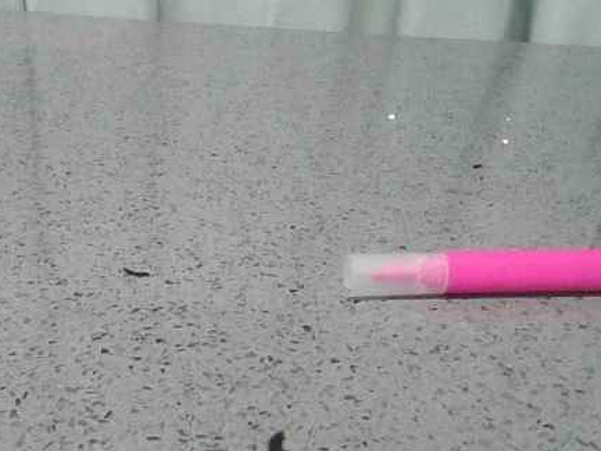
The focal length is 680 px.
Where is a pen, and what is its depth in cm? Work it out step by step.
Pixel: (521, 271)
Edges: (517, 250), (518, 293)
Size in the image = sqrt((518 - 517)^2 + (293 - 250)^2) = 43 px
Physical size ≈ 1.5 cm
Depth = focal length * physical size / size in the image = 680 * 1.5 / 43 = 23.7 cm
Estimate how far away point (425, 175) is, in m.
0.334
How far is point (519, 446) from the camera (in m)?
0.184
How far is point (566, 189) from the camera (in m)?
0.330
